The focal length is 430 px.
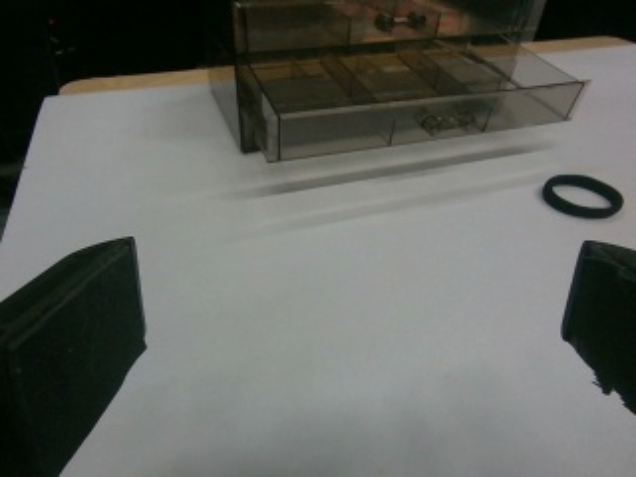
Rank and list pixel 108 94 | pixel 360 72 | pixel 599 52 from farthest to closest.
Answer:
pixel 599 52 → pixel 108 94 → pixel 360 72

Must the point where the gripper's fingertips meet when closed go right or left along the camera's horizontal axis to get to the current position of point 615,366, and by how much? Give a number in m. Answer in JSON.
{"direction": "right", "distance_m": 0.044}

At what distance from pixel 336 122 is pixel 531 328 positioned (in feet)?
0.49

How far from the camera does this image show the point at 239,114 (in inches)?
12.05

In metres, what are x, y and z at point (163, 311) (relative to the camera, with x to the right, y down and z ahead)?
(-0.076, 0.036, 0.211)

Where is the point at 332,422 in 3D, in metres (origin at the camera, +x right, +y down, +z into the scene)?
(0.006, 0.073, 0.171)

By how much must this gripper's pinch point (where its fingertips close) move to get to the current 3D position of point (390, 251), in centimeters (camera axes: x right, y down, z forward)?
(3.4, 0.0, 13.5)

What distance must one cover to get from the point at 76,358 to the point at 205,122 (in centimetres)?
32.4

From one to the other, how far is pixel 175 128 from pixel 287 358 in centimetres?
23.9

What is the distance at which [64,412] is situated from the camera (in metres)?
0.06

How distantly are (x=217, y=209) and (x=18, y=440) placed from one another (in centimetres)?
22.2

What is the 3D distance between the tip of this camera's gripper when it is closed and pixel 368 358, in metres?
0.09

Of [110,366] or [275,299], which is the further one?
[275,299]

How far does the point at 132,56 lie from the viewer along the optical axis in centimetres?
168.2

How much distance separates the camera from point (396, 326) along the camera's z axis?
0.682 ft

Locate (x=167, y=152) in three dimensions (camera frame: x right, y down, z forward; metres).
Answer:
(-0.113, -0.065, 0.324)

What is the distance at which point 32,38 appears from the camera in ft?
3.96

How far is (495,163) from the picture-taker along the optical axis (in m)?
0.33

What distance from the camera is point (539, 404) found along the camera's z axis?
18.0 centimetres

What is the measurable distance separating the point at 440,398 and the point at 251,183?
0.18 metres

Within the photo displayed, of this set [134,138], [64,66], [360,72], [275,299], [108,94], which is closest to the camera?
[275,299]

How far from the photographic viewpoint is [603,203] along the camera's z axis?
0.959 feet

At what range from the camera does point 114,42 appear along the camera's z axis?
1.65 metres

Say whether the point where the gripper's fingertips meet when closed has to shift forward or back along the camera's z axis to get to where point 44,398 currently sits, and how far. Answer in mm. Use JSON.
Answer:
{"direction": "back", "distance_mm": 54}

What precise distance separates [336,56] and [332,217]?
12.3cm

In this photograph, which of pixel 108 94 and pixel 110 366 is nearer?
pixel 110 366

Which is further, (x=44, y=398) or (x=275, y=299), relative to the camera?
(x=275, y=299)
